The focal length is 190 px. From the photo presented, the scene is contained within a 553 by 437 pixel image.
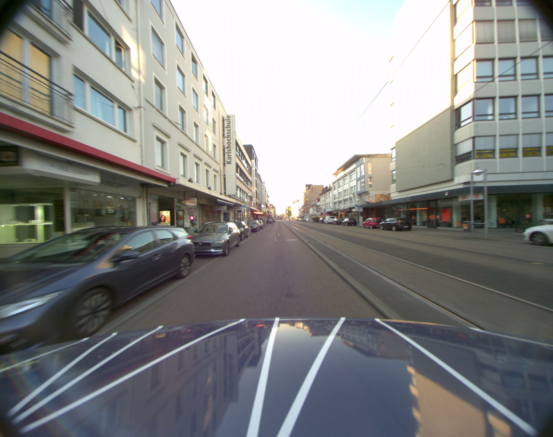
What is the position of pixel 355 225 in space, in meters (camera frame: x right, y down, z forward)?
(14.04, 0.88, 34.83)

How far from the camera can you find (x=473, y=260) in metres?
6.55

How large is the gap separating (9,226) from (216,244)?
6.70 m

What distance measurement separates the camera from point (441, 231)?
60.1ft

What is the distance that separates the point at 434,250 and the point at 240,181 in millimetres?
30345

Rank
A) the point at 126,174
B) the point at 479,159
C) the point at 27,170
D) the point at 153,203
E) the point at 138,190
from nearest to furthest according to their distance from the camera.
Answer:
the point at 27,170 → the point at 126,174 → the point at 138,190 → the point at 153,203 → the point at 479,159

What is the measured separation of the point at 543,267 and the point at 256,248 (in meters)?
10.5

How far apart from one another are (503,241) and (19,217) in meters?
22.9

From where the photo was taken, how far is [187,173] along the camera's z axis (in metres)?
14.5

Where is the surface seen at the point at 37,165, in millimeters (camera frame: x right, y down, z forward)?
(-5744, -1331, 4648)

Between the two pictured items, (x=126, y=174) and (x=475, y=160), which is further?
(x=475, y=160)

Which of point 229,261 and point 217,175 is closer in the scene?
point 229,261

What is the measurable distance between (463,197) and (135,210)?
910 inches

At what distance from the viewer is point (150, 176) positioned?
7.84 m

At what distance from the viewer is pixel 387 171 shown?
36.5 metres

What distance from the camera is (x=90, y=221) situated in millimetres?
9487

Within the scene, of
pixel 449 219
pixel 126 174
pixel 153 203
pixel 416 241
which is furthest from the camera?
pixel 449 219

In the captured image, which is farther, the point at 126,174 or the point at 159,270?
the point at 126,174

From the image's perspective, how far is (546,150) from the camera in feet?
53.0

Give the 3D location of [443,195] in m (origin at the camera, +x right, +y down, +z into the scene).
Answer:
(14.87, -2.28, 17.38)

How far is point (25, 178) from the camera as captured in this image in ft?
14.6

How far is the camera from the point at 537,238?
30.6 feet

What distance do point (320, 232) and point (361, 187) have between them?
78.7 ft
